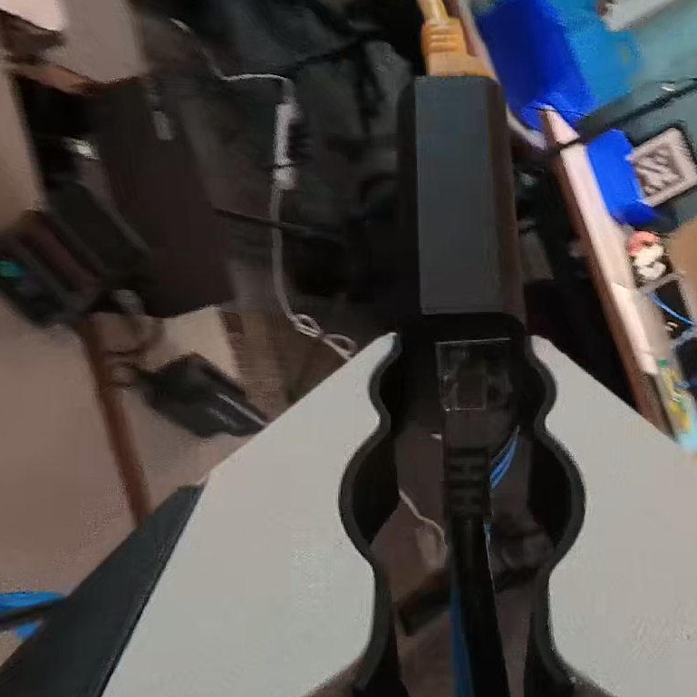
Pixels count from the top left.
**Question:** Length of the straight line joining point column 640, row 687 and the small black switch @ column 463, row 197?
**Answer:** Approximately 84 millimetres.

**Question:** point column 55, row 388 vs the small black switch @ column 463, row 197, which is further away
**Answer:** Point column 55, row 388.

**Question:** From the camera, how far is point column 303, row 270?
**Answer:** Approximately 2265 millimetres.

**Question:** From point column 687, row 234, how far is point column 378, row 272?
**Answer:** Approximately 1010 millimetres.

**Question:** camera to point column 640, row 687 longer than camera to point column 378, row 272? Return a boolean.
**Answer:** False

